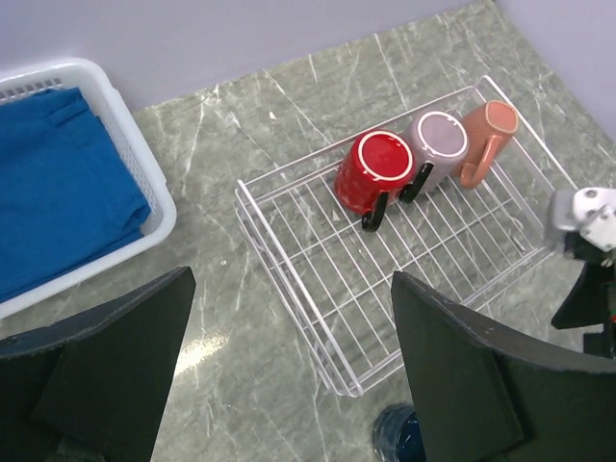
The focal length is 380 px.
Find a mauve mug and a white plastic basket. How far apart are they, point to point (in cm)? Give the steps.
Mauve mug: pixel (435, 135), depth ≈ 48.6 cm
White plastic basket: pixel (71, 72), depth ≈ 45.2 cm
Offset in the image plane ≈ 45.7 cm
Depth offset = 48.6 - 45.2 = 3.4 cm
Total distance = √(offset in the image plane² + depth offset²) = √(45.7² + 3.4²) = 45.8 cm
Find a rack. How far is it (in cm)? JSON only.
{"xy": [469, 241], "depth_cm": 59.6}
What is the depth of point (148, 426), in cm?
11.0
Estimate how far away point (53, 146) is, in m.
0.461
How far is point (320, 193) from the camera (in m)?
0.576
